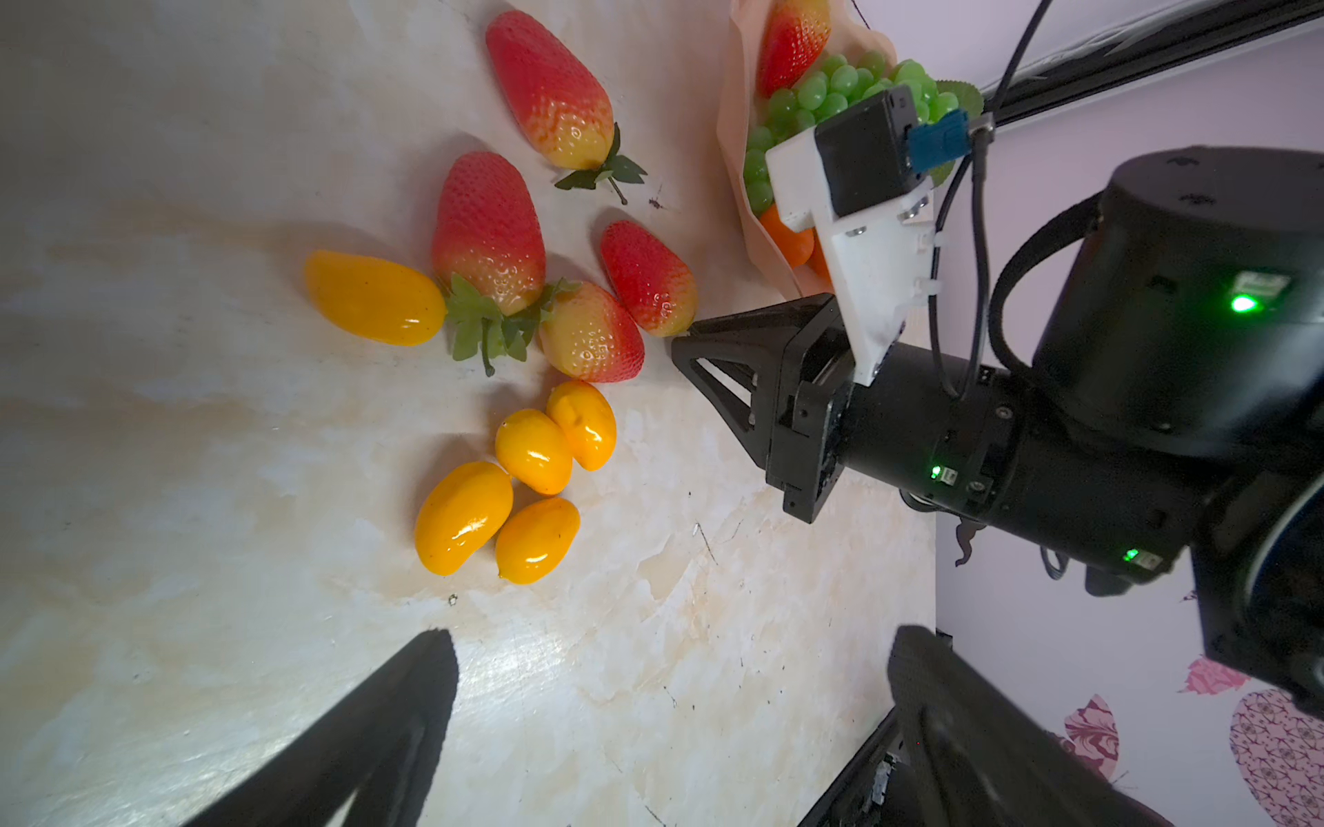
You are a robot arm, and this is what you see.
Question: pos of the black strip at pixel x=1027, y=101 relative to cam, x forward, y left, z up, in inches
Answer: (26.3, -20.7, 15.8)

